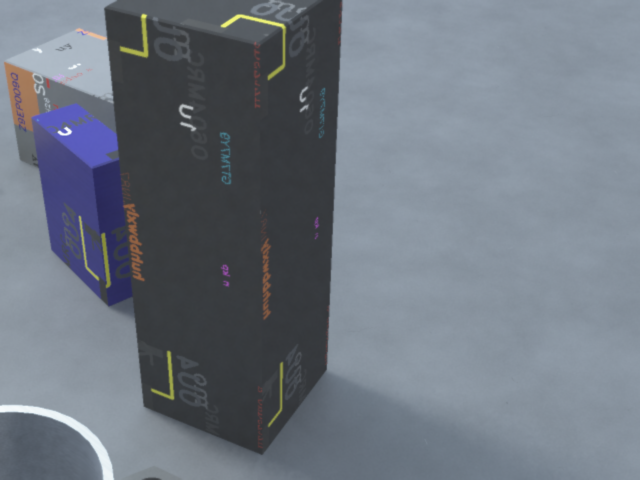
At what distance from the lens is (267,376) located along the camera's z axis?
0.436m

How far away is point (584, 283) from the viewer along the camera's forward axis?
0.572m

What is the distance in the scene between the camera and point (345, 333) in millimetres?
530

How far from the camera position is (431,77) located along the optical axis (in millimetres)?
787

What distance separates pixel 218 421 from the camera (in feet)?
1.507

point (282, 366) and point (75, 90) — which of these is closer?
point (282, 366)

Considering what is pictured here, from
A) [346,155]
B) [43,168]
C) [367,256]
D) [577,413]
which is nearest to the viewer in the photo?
[577,413]

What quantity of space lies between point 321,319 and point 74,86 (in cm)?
22.9

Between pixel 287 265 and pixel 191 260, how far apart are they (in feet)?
0.131

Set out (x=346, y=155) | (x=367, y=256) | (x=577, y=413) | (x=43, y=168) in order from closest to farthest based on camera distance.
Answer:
(x=577, y=413) < (x=43, y=168) < (x=367, y=256) < (x=346, y=155)

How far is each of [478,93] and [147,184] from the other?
420mm

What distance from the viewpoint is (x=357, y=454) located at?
0.460m

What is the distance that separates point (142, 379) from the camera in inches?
18.50

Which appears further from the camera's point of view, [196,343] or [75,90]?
[75,90]

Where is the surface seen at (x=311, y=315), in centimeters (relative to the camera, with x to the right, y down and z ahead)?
(-0.4, 3.5, 46.3)

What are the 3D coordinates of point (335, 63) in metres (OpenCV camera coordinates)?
(0.006, -0.071, 0.406)

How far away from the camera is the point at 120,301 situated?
545 millimetres

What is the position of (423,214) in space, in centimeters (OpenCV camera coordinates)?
(6.4, -1.6, 62.6)

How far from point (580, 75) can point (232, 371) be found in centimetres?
47.4

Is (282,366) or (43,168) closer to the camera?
(282,366)

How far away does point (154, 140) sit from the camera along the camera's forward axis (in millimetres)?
389

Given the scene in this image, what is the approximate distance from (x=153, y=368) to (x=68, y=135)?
13.6 centimetres

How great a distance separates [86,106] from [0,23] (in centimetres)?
30.1
